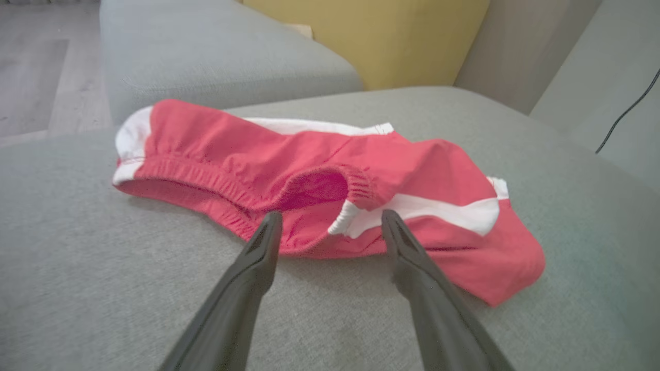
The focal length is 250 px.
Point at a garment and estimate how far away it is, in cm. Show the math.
Location: (234, 168)
Opposite edges: (117, 136), (533, 237)
Apparent size = √((533 − 117)² + (237 − 136)²) = 428 px
Real size ≈ 31.6 cm
Depth = focal length × real size ÷ apparent size = 250 × 31.6 ÷ 428 = 18.5 cm
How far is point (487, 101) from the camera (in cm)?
51.5
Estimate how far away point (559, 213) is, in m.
0.258
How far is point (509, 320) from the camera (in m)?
0.163
